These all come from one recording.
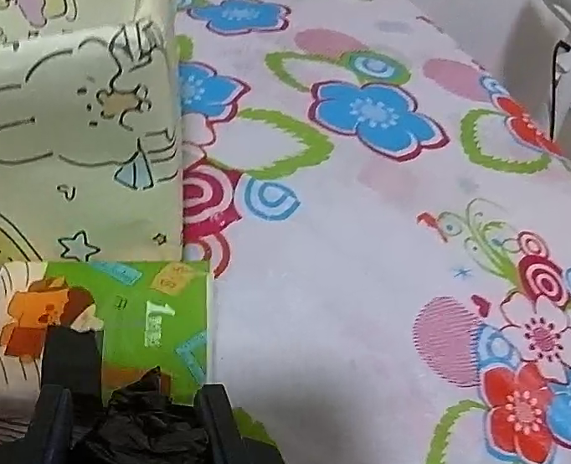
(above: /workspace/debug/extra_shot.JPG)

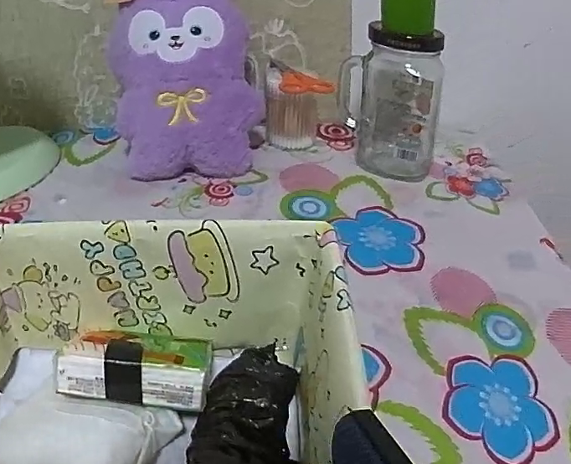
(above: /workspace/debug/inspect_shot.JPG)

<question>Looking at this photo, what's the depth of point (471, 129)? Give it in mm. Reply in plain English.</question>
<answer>The depth of point (471, 129) is 622 mm.</answer>
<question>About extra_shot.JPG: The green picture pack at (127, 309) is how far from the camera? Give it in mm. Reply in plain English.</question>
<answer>Along the camera's viewing axis, the green picture pack at (127, 309) is 146 mm out.</answer>
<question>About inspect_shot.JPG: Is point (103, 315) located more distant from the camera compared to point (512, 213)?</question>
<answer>no</answer>
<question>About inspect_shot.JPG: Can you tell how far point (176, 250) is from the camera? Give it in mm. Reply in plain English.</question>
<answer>From the lens, point (176, 250) is about 245 mm away.</answer>
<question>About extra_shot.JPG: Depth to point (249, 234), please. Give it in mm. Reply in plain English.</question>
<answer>In camera coordinates, point (249, 234) has a depth of 210 mm.</answer>
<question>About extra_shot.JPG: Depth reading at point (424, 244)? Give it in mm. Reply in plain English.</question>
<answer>The distance from the camera to point (424, 244) is 217 mm.</answer>
